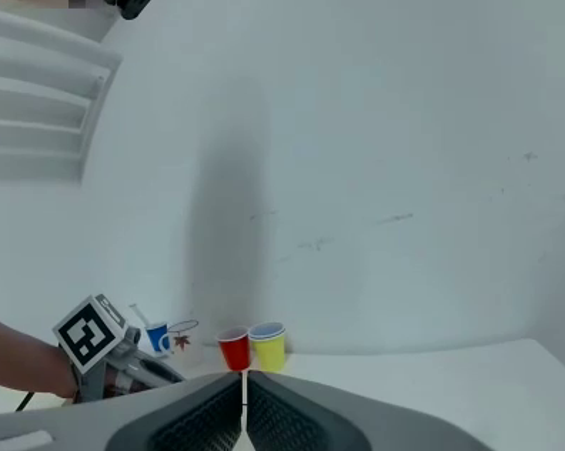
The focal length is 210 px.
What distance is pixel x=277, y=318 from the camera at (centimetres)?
That's 44.4 cm.

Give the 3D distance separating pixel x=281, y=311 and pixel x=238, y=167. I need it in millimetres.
Straight line: 337 mm.

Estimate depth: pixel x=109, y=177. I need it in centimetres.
I'd say 73.1 cm.

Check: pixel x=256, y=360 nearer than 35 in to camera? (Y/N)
Y

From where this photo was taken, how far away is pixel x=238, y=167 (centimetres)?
It's 48.6 cm away.

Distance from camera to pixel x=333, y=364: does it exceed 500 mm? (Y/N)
N

